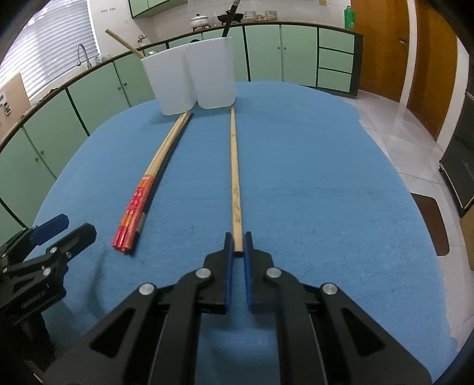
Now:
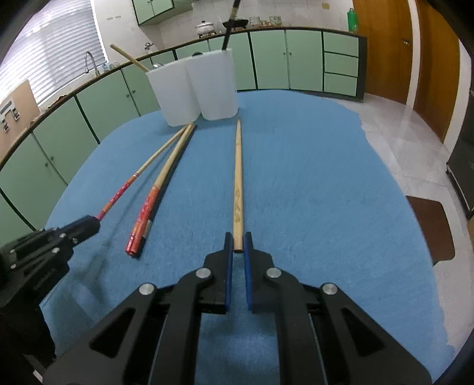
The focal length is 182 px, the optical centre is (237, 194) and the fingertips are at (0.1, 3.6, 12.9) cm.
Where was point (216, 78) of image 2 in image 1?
[215, 65]
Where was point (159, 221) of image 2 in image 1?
[154, 214]
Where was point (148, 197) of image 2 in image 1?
[141, 187]
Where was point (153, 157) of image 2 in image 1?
[147, 146]
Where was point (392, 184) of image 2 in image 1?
[395, 176]
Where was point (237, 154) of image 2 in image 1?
[233, 147]
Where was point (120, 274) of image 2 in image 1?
[114, 272]
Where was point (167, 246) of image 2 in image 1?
[164, 243]
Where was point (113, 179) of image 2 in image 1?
[104, 170]
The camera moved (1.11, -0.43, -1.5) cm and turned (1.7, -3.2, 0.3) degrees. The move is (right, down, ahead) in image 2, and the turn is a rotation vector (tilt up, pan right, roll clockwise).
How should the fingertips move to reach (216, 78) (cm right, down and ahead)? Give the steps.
In image 1: (215, 65)
Lens distortion: too large to triangulate
Depth by eye ≈ 24.3 cm
Right of the camera ≈ -3.4 cm
Down from the camera ≈ -18.2 cm
Offset = (right, down, depth) - fingertips = (-3.4, -18.2, 24.3) - (0.1, 3.6, 12.9) = (-3.5, -21.8, 11.4) cm
Between the fingers? no
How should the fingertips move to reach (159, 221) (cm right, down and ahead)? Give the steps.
In image 1: (154, 214)
Lens distortion: small
With the camera's turn undone = (154, 214) rotated by (-1.7, 3.2, -0.3) degrees = (166, 219)
Shift in x = 166 - 159 = 7 px, too small to triangulate
Depth by eye ≈ 17.2 cm
Right of the camera ≈ -8.0 cm
Down from the camera ≈ 2.8 cm
Offset = (right, down, depth) - fingertips = (-8.0, 2.8, 17.2) - (0.1, 3.6, 12.9) = (-8.1, -0.8, 4.3) cm
Between the fingers? no
